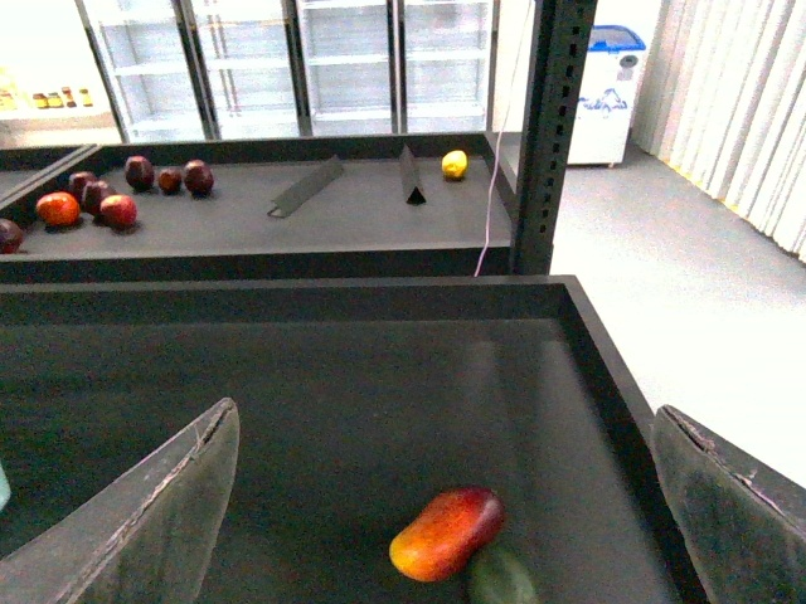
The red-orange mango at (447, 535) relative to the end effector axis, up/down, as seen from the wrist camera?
Down: 346 mm.

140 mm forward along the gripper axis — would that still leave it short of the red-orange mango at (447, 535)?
Yes.

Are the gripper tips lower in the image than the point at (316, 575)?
No.

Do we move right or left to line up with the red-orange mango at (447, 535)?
Right.

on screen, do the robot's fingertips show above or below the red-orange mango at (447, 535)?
Above.

